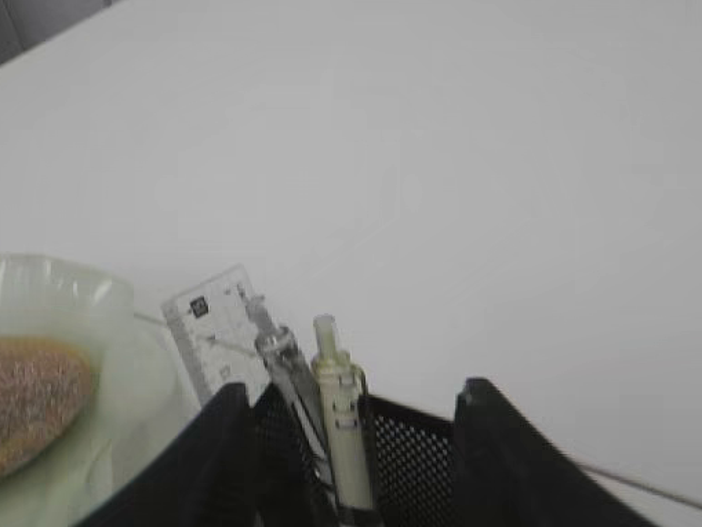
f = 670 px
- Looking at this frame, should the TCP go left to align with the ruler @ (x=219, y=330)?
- yes
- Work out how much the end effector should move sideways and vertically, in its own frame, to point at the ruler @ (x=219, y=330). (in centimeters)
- left 3.5 cm, then down 2.1 cm
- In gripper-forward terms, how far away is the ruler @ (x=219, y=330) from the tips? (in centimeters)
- around 6.1 cm
